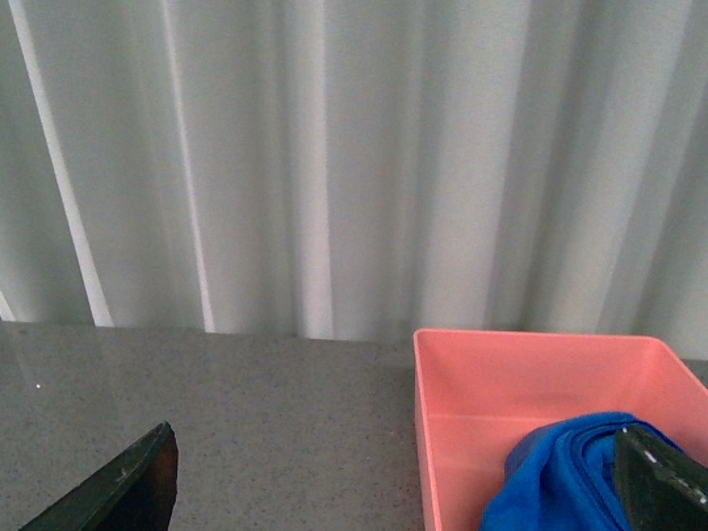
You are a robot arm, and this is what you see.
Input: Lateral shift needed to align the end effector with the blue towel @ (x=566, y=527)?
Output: Right 15.4 cm.
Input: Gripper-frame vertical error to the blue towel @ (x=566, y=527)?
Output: Down 25.0 cm.
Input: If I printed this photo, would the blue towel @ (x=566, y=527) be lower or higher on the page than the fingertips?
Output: Lower.
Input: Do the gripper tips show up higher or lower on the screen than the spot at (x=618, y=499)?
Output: Higher.
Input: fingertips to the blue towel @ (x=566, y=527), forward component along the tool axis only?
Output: 17.8 cm.
